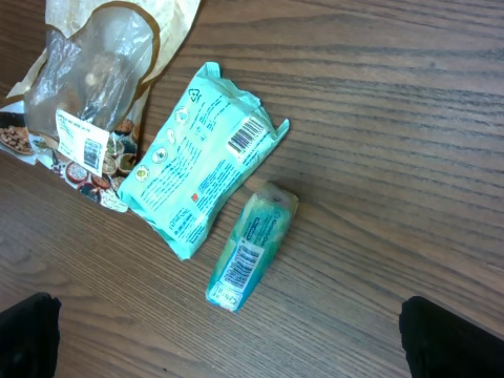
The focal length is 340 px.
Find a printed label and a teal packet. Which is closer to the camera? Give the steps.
Printed label: pixel (84, 138), depth ≈ 26.2 cm
Teal packet: pixel (216, 138), depth ≈ 23.0 cm
Compare the depths: 23.0 < 26.2
Closer: teal packet
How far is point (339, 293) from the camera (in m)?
0.233
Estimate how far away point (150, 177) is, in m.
0.254
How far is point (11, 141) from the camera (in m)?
0.297
